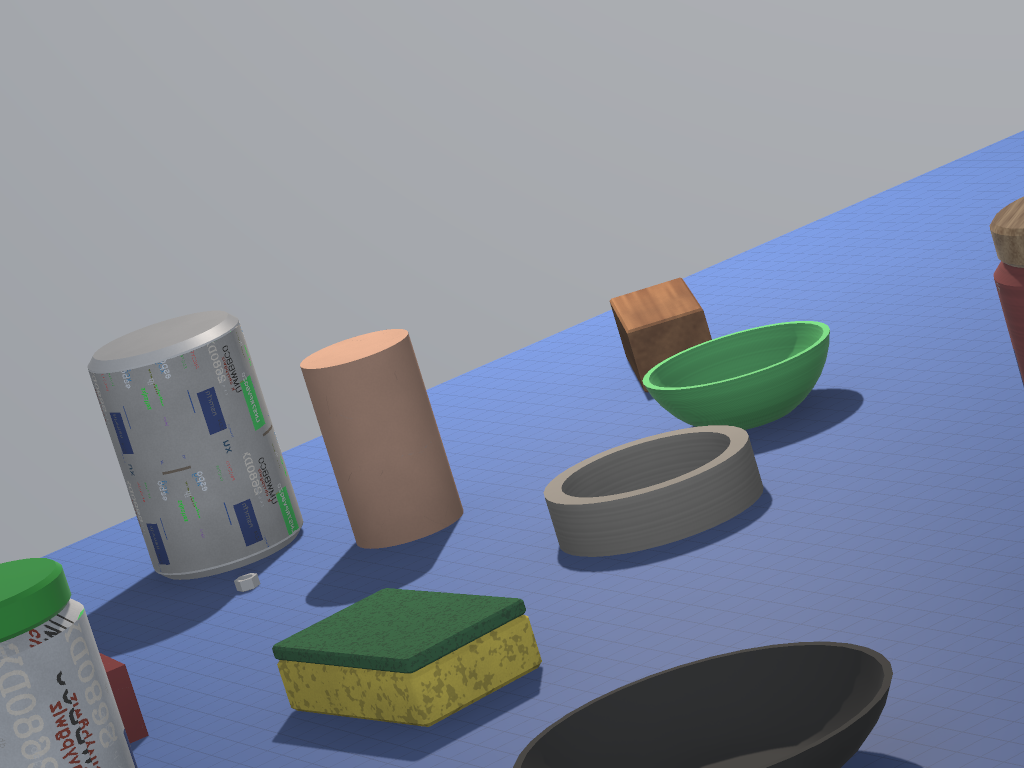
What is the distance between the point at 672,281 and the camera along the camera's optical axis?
6.505ft

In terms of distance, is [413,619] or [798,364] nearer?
[413,619]

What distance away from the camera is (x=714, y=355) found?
6.037 ft

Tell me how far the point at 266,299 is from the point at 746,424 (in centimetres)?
263.1

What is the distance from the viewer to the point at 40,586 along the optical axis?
1.480 m

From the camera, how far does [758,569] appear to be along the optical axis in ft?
5.159

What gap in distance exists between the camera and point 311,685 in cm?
155.2

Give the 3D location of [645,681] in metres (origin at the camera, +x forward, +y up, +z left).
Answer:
(1.380, -0.105, -0.047)

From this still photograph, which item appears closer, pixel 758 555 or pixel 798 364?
pixel 758 555

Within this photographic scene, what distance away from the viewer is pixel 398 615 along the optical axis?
61.20 inches

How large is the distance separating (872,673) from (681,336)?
0.591m

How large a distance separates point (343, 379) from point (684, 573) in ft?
0.754

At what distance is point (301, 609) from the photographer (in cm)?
171.7

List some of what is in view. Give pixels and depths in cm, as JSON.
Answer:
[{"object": "block", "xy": [658, 324], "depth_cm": 190.5}]

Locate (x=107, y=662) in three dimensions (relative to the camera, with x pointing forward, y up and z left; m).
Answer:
(1.603, -0.114, 0.166)

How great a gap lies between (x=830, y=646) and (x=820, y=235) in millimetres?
806

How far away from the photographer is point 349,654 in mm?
1523

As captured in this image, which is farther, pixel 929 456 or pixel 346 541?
pixel 346 541
